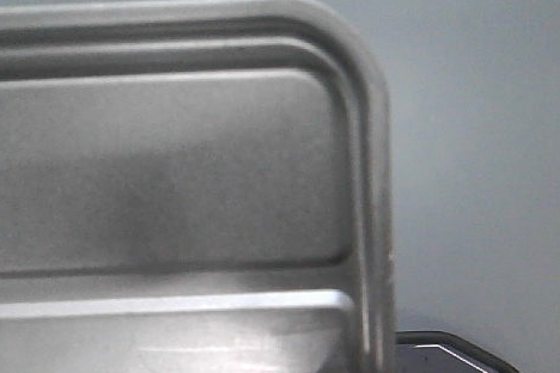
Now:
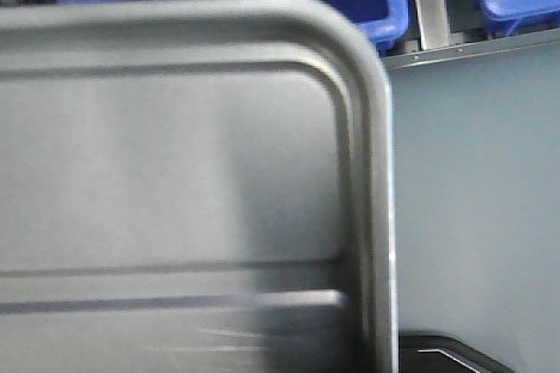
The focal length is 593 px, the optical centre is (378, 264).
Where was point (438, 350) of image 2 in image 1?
[437, 346]
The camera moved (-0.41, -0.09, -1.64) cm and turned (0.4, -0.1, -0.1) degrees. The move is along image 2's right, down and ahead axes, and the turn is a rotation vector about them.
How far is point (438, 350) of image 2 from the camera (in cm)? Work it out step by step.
Match in image 1: (437, 346)
Lens distortion: small
Without the rotation = (437, 346) rotated by (-0.4, 0.1, 0.1) degrees = (438, 350)
Disparity in x = 438 - 438 = 0 px, too small to triangulate
Depth by eye ≈ 93.0 cm
